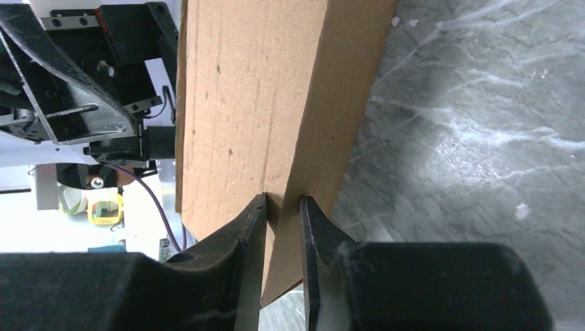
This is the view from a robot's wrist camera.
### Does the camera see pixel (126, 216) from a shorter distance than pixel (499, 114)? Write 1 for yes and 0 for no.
0

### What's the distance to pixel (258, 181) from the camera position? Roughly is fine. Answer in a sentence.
Looking through the camera, pixel (258, 181) is about 14 centimetres away.

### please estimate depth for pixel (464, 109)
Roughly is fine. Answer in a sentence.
The depth of pixel (464, 109) is 11 centimetres.

